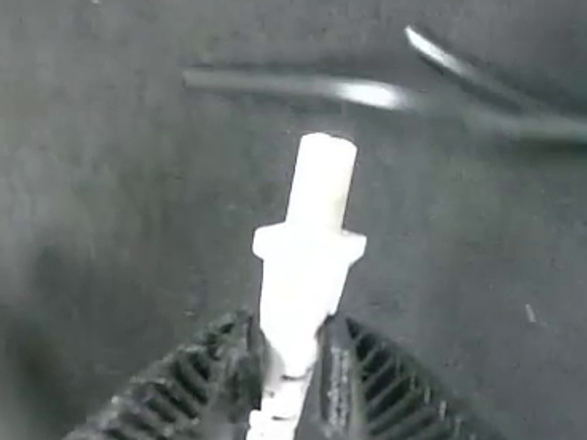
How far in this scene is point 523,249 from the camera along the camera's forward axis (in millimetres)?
207

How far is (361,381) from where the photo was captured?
11.2 cm

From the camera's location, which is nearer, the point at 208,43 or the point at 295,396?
the point at 295,396

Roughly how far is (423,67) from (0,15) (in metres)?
0.122

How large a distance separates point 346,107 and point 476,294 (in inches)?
2.66

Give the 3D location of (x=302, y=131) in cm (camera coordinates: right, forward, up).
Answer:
(0.3, 20.9, 2.6)

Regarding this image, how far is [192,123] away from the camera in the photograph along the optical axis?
0.214 metres

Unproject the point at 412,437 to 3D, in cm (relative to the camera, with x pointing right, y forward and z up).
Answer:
(1.6, 9.7, -3.0)

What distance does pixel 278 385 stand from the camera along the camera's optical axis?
132mm

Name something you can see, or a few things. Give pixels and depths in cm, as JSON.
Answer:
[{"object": "small white two-prong plug", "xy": [308, 236], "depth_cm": 12.7}]

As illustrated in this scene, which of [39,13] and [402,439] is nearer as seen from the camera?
[402,439]

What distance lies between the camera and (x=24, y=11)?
214mm

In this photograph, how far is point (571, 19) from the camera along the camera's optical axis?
7.42 inches

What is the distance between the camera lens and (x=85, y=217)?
229 millimetres

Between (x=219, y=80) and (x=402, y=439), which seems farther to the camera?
(x=219, y=80)

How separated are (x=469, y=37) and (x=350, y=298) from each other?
0.275 feet

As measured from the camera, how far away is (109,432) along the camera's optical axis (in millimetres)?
99

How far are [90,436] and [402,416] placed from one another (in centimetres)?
4.3
